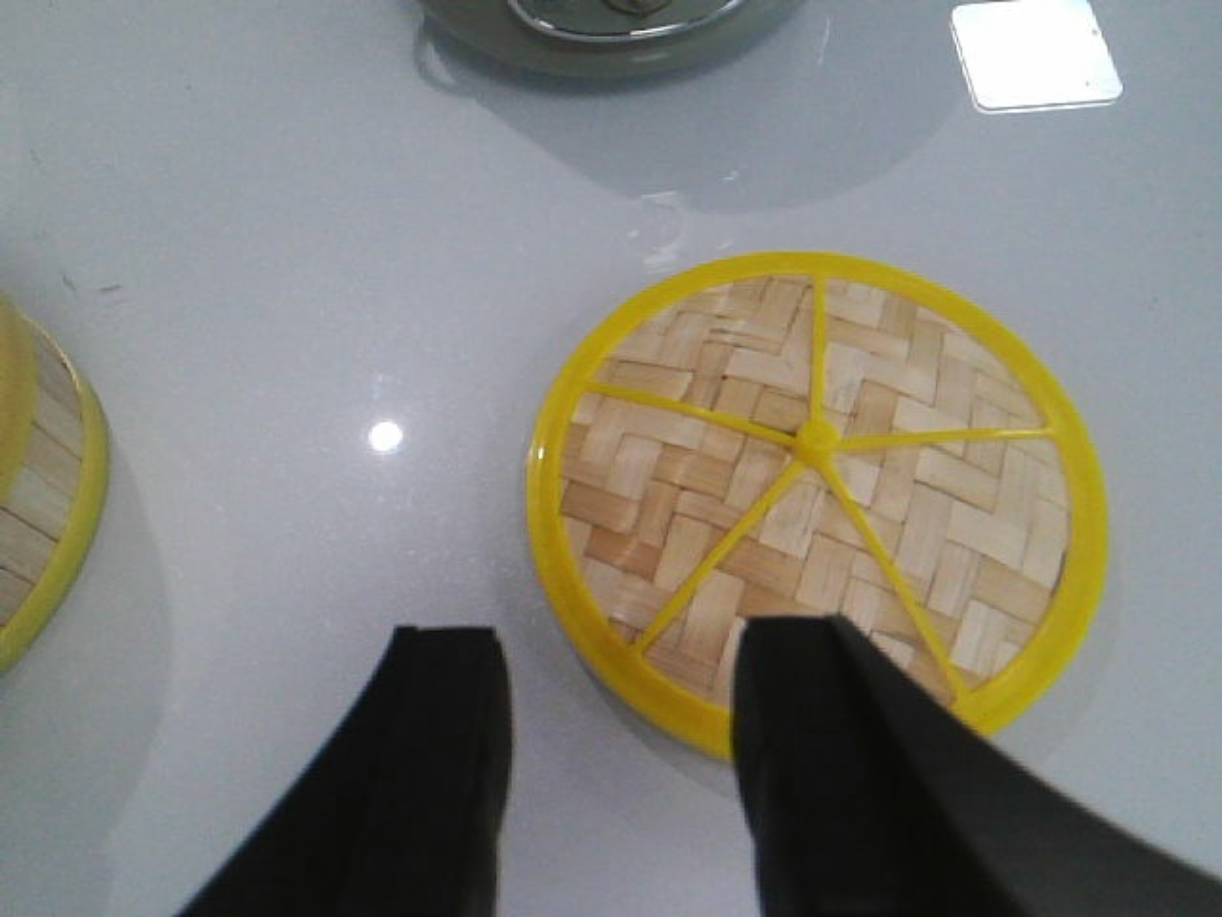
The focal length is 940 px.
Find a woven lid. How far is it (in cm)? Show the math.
Pixel: (791, 434)
Edges: (532, 525), (1098, 472)
Size in pixels = √((1098 − 532)² + (525 − 472)²) = 568 px
True size ≈ 21.8 cm
Depth = focal length × true size ÷ size in pixels = 940 × 21.8 ÷ 568 = 36.1 cm
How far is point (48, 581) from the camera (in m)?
0.369
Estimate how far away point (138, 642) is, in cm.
37.1
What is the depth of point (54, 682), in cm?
36.5
